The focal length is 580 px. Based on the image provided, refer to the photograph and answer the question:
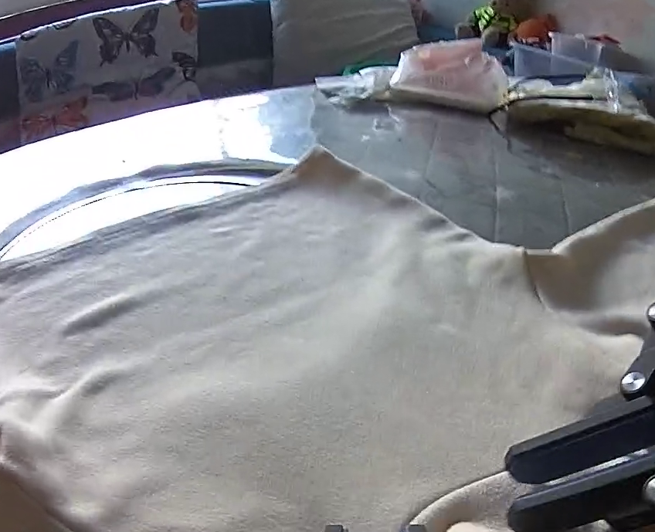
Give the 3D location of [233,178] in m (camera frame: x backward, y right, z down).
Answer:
(-0.442, -0.072, -0.069)

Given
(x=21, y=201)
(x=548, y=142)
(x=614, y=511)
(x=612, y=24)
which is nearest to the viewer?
(x=614, y=511)

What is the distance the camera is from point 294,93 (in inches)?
27.23

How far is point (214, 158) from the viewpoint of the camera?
1.582 ft

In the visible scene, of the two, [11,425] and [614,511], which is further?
[11,425]

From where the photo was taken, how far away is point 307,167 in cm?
42.7

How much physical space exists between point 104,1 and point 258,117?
1.898m

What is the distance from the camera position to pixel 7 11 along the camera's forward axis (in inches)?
80.17

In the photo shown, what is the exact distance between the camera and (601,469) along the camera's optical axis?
14.0 cm

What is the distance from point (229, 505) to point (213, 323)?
0.111 meters

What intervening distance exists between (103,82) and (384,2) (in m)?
1.122

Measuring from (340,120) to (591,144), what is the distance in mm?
267

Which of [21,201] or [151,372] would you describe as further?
[21,201]

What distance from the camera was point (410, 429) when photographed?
0.674ft

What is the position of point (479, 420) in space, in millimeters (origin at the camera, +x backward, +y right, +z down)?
(-209, 58, 58)

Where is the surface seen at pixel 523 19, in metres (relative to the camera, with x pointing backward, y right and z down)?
(-1.994, 0.711, -0.988)

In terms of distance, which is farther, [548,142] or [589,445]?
[548,142]

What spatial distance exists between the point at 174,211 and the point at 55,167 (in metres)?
0.200

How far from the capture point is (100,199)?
0.417 m

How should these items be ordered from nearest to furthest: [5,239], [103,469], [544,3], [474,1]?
1. [103,469]
2. [5,239]
3. [544,3]
4. [474,1]

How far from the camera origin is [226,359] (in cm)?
24.5

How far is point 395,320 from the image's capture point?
0.267 metres

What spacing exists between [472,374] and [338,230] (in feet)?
0.497
